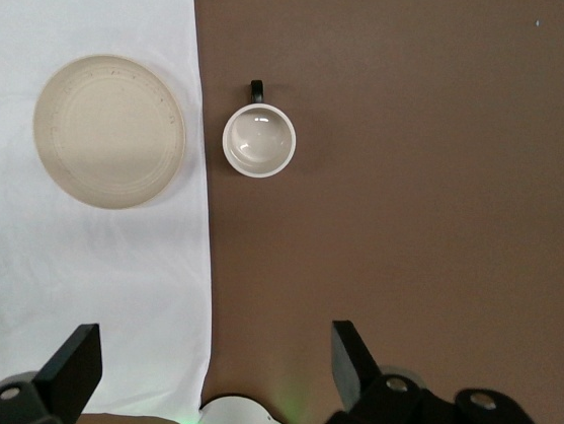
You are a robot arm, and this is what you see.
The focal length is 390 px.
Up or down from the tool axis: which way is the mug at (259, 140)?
It's up in the gripper's frame.
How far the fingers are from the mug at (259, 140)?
439 millimetres from the fingertips.
